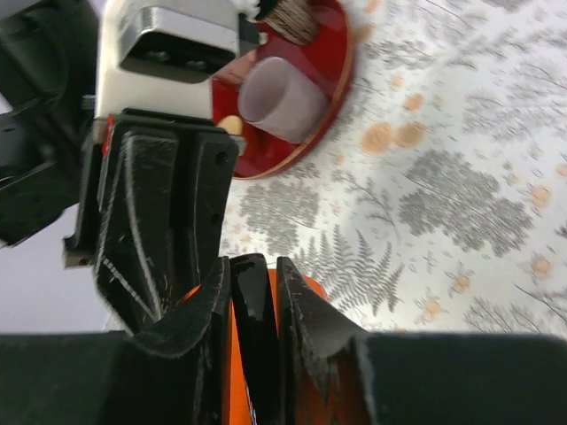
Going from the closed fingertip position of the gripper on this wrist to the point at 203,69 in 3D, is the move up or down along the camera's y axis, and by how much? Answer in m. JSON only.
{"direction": "up", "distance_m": 0.086}

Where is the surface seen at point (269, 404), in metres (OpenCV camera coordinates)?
(-0.004, 0.055, 0.109)

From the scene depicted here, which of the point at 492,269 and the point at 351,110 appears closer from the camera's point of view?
the point at 492,269

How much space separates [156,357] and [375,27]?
0.541 meters

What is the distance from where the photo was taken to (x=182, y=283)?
0.181 meters

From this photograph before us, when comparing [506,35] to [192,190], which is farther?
[506,35]

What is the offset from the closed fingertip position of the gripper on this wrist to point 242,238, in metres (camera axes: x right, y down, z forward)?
(-0.053, 0.019, 0.424)

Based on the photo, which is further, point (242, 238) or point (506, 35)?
point (242, 238)

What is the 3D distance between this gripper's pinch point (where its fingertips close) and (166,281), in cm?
5.2

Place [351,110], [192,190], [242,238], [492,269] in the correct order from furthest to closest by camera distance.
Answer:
[242,238] → [351,110] → [492,269] → [192,190]

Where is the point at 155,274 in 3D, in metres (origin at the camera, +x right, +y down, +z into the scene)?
(-0.059, 0.029, 0.171)

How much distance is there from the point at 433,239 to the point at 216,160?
0.266m

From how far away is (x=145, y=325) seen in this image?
18.8cm

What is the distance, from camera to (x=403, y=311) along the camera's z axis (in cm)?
38.2

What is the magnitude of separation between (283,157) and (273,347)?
45.2cm

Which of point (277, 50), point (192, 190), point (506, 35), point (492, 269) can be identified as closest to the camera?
point (192, 190)

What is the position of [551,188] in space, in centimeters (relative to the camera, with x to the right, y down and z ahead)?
(22.0, -2.0, 32.7)

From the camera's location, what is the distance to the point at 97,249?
197 mm

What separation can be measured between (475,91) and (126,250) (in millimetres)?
362

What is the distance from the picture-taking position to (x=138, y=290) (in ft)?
0.622

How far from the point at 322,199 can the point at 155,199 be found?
0.332 meters

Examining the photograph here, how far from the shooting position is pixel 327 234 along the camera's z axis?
46.9 centimetres

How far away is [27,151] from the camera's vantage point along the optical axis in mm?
226

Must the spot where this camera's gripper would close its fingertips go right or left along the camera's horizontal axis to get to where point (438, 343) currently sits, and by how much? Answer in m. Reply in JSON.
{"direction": "right", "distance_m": 0.024}

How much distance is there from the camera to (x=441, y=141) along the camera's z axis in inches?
15.80

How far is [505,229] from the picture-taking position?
0.341 meters

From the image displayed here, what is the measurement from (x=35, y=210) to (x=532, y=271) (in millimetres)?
376
